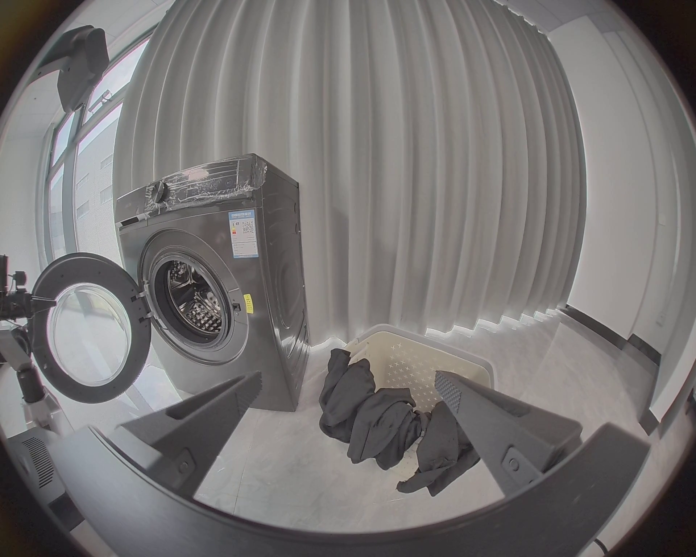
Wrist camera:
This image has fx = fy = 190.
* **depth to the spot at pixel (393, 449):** 29.9 cm
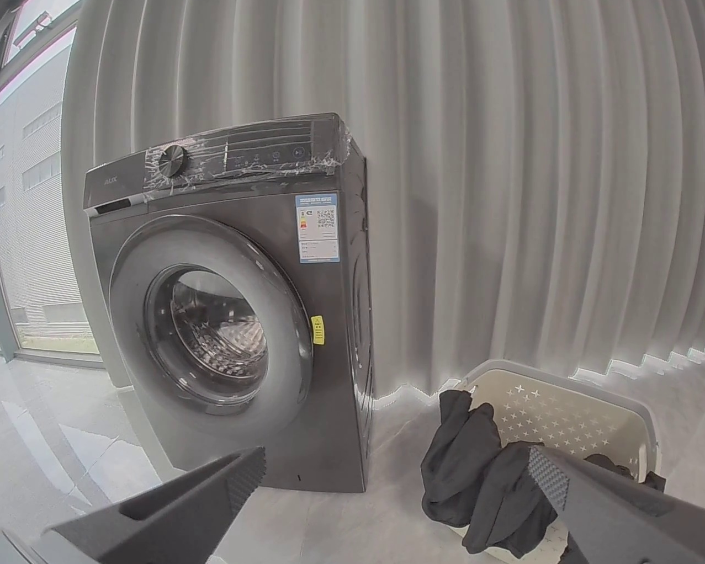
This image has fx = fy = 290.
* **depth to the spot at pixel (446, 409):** 42.0 cm
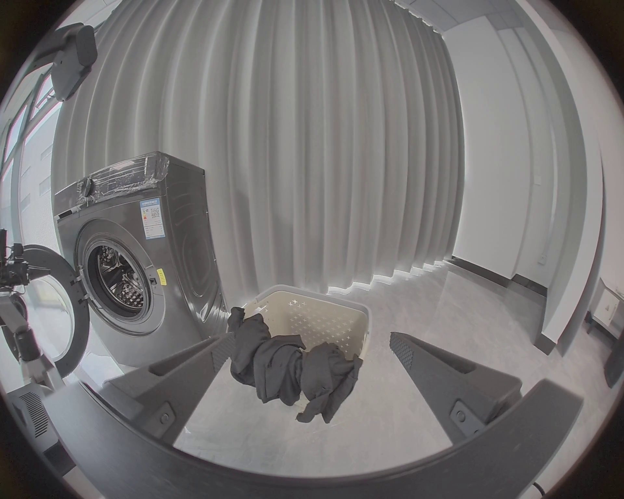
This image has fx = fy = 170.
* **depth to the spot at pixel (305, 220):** 100.3 cm
